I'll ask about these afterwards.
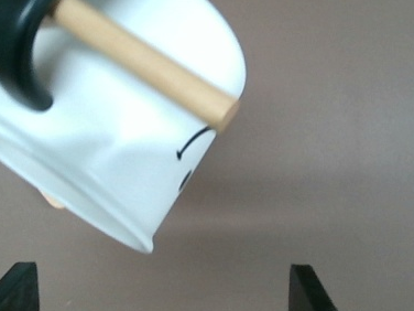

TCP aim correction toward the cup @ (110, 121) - 1.6 centimetres to the left, 6.5 centimetres up
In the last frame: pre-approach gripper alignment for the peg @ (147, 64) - 0.1 centimetres to the left, 8.2 centimetres up
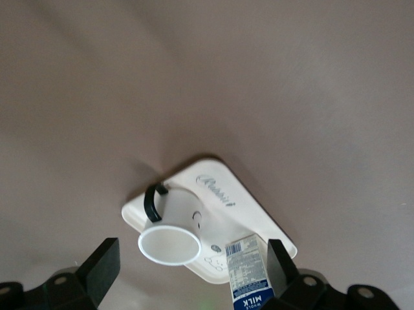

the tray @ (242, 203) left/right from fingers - 6.9 centimetres to the right
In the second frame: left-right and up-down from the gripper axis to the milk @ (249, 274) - 7.8 centimetres to the right, 15.9 centimetres down
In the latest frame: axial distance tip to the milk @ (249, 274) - 24.6 centimetres
